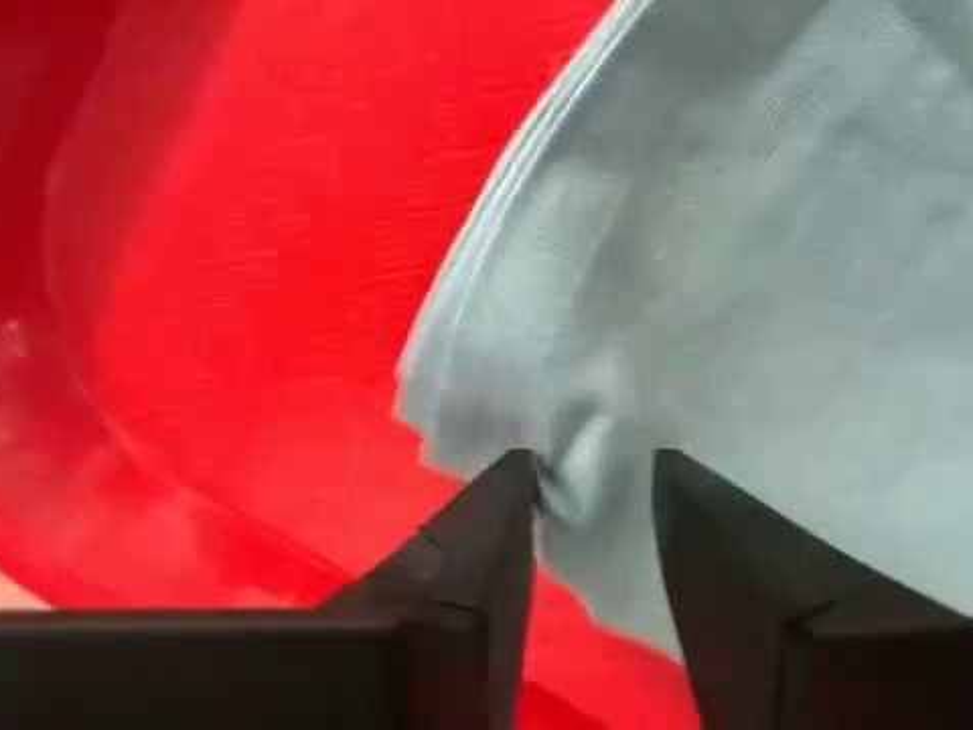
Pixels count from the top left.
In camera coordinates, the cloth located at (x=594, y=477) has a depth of 12 cm.
